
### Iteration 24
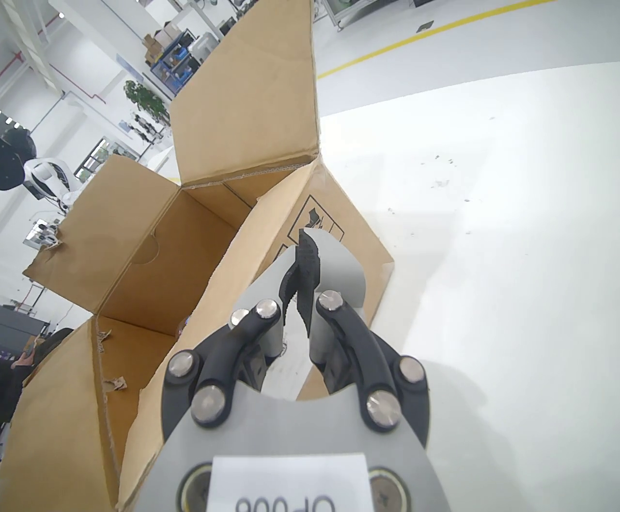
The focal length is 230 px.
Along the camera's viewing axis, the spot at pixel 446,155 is 277 mm out.

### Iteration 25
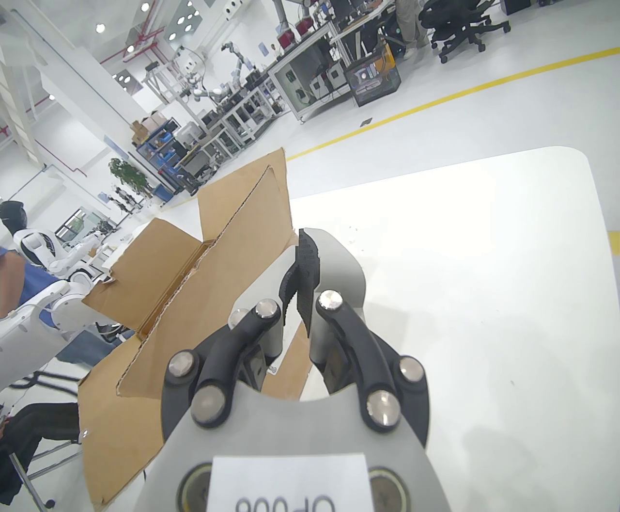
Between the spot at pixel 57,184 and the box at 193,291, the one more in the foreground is the box at 193,291.
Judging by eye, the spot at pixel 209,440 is 50 mm from the camera.
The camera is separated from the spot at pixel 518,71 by 1453 mm.
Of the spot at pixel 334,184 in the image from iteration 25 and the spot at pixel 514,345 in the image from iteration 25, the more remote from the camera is the spot at pixel 334,184 in the image from iteration 25.
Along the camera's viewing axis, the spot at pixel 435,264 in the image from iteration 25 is 346 mm out.
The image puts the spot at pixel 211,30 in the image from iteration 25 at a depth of 4619 mm.
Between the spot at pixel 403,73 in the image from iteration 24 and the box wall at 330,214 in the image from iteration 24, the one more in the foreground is the box wall at 330,214 in the image from iteration 24.
